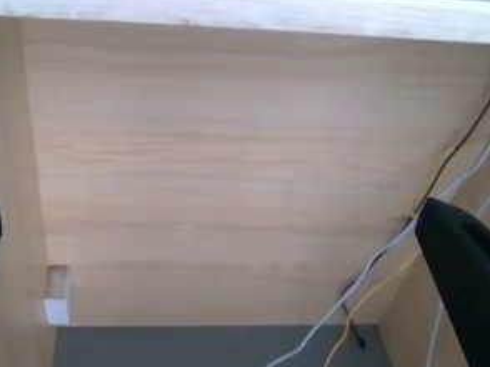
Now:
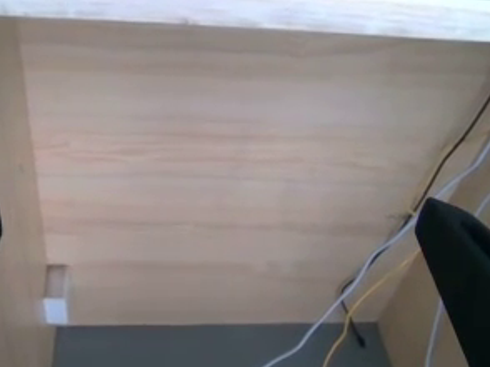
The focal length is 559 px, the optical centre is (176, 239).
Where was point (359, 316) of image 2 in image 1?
[359, 317]
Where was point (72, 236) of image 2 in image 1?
[73, 236]
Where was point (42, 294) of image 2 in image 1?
[43, 295]
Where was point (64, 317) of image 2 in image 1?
[65, 318]
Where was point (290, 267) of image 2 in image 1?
[291, 269]
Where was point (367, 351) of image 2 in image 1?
[368, 352]
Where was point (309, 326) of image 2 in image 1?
[309, 327]
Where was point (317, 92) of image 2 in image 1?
[318, 94]
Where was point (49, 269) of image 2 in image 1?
[50, 270]
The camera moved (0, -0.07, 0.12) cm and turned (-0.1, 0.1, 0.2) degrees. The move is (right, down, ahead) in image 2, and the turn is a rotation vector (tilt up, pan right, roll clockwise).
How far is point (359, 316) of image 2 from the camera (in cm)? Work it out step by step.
Same point in image 1: (359, 317)
Lens distortion: small
Corrected for the turn = (359, 317) rotated by (0.1, -0.1, -0.2) degrees = (358, 315)
Disparity in x = 358 - 359 = -1 px, too small to triangulate
Estimated depth: about 128.7 cm
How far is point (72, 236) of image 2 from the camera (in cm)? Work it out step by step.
Same point in image 1: (73, 236)
Lens distortion: small
Corrected for the turn = (73, 236) rotated by (0.1, -0.1, -0.2) degrees = (72, 235)
Disparity in y = 235 - 236 = -1 px, too small to triangulate
Estimated depth: about 103.3 cm
